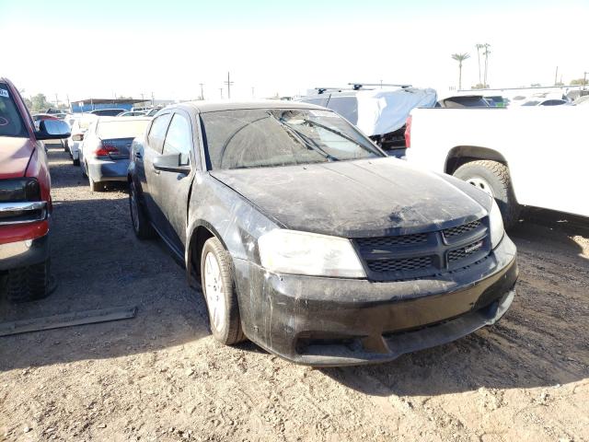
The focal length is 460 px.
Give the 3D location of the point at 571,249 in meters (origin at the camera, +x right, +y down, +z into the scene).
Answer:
(2.99, 0.30, 4.93)

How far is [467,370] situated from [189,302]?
7.19ft

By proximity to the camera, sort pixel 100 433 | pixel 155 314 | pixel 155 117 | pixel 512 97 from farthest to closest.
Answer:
pixel 512 97 → pixel 155 117 → pixel 155 314 → pixel 100 433

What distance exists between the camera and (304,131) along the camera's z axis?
3.85m

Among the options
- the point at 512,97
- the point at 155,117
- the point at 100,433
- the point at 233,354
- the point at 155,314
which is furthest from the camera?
the point at 512,97

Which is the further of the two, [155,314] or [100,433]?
[155,314]

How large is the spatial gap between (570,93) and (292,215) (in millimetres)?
25028

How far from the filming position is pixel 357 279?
2332 mm

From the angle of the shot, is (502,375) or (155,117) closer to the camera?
(502,375)

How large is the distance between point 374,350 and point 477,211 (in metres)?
1.12

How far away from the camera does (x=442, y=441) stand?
2.17m

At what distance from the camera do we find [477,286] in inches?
99.5

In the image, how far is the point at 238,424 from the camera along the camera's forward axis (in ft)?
7.63

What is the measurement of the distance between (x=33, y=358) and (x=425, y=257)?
257 cm

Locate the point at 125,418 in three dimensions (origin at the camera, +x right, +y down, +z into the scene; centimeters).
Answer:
(-88, 103, 238)

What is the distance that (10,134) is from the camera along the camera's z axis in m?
4.28

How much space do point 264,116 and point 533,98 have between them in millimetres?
19168

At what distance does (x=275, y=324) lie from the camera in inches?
95.0

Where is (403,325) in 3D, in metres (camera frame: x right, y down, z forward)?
(0.57, 0.54, 2.36)

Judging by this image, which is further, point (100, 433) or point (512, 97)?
point (512, 97)

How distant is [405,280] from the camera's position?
2.37m

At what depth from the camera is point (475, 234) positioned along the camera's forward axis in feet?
8.89

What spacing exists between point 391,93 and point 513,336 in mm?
10390
